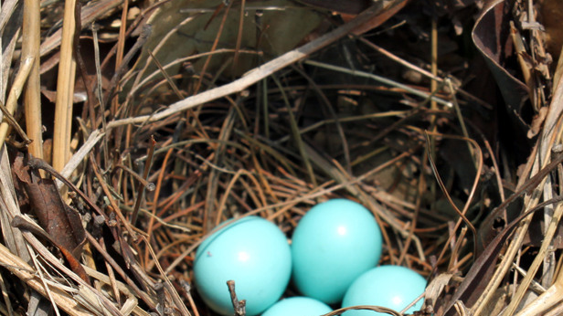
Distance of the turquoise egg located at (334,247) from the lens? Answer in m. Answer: 0.174 m from the camera.
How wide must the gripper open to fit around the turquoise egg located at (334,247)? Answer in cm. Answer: roughly 1.7 cm
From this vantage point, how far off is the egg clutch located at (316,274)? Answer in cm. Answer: 17.8 cm from the camera.
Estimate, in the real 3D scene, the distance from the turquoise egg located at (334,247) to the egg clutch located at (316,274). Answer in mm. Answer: Close to 7 mm.
